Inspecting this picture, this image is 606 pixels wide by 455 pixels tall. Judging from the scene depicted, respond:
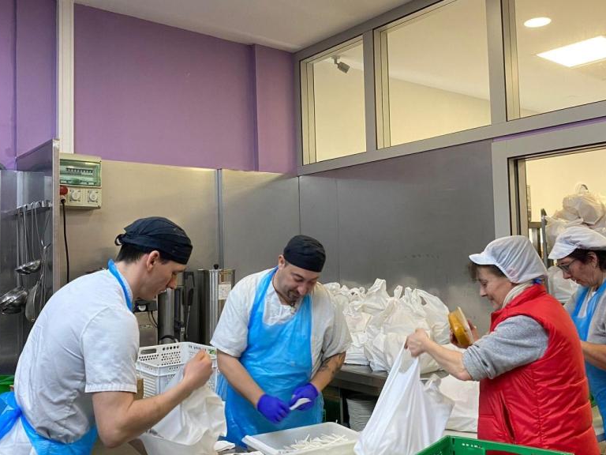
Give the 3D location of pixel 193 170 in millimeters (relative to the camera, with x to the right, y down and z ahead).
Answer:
(-737, -386, 3956)

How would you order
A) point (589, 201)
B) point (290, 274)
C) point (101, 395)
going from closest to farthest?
point (101, 395), point (290, 274), point (589, 201)

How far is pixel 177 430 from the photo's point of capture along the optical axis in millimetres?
1673

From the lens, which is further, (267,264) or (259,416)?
(267,264)

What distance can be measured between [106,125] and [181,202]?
689 millimetres

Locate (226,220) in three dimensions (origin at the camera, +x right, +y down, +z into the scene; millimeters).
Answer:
(-531, -46, 4045)

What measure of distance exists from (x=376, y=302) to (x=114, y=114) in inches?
82.2

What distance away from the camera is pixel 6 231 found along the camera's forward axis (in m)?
3.29

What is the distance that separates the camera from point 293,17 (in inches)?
158

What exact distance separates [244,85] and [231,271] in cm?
155

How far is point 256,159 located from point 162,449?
9.98 ft

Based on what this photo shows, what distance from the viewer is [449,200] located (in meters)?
3.43

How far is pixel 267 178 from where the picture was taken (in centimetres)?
430

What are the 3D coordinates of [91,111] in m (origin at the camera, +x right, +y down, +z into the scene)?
(-1.35, -0.74, 3.76)

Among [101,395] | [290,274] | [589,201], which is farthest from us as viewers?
[589,201]

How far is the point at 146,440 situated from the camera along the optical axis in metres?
1.72

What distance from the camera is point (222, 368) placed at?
2307mm

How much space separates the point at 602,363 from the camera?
202cm

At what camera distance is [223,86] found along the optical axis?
14.3 feet

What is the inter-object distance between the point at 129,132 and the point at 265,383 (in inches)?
89.7

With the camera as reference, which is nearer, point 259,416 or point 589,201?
point 259,416

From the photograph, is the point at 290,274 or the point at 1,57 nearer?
the point at 290,274

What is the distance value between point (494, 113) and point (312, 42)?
1799 mm
